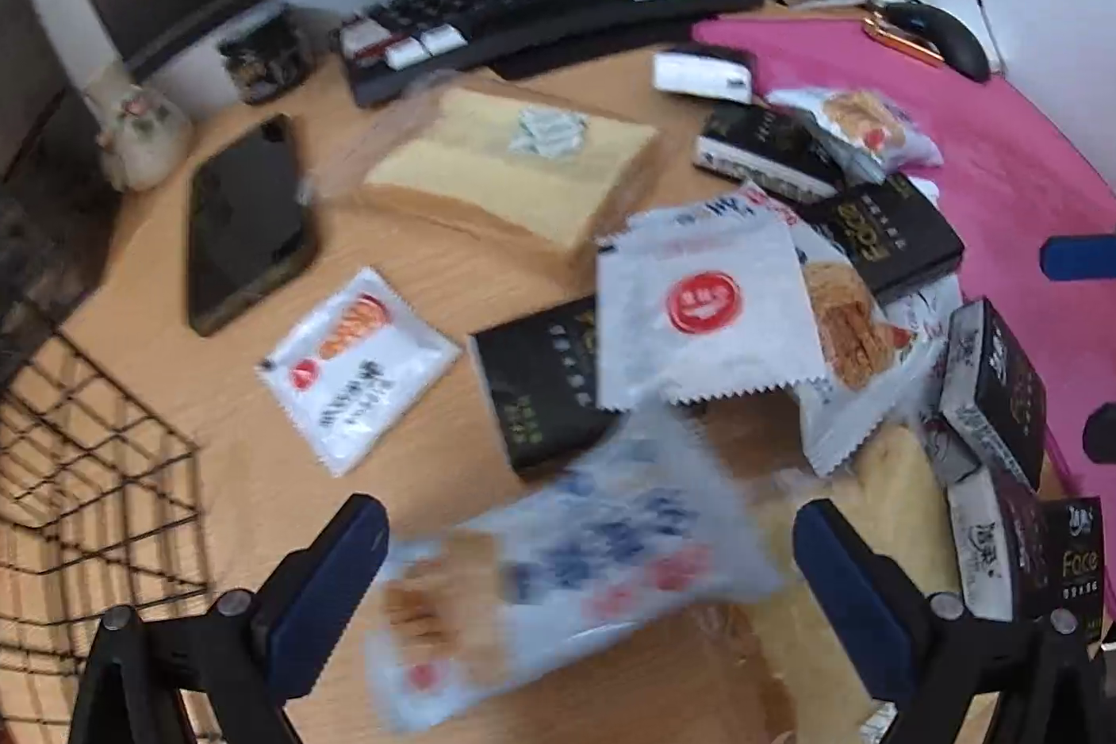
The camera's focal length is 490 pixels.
If each were laid down on its own shelf, which would need the shorter shelf, the white cracker packet at pixel <353, 366> or the red circle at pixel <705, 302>? Answer in JSON.

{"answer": "the red circle"}

To get the red circle sliding toward the white cracker packet at pixel <353, 366>, which side of it do I hit, right or left, camera view? Answer in JSON.

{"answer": "right"}

Turn the image upside down: which of the white cracker packet at pixel <353, 366> or the phone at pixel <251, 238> would now appear higher? Answer in JSON.

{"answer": "the white cracker packet"}

In this photo, which way should my eyes move to go from the white cracker packet at pixel <353, 366> to the red circle, left or right? Answer in JSON.

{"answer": "right"}

If the white cracker packet at pixel <353, 366> were laid flat and centered on top of the red circle, would it overhang the edges? Answer in JSON.

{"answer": "yes"}

If a grasp were aimed at the exact centre of this view, on which side of the phone would the gripper close, right or left? Answer in JSON.

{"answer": "right"}

